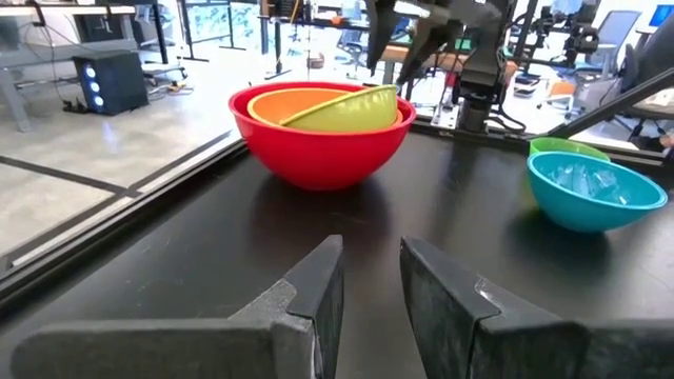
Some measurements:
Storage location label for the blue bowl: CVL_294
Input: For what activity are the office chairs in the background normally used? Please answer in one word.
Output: Sitting
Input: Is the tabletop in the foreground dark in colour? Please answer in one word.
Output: Yes
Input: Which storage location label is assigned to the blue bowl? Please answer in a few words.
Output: CVL_294
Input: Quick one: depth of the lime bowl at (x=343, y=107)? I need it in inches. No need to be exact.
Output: I'd say 16 inches.
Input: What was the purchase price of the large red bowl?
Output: The price of the bowl cannot be determined from the photo.
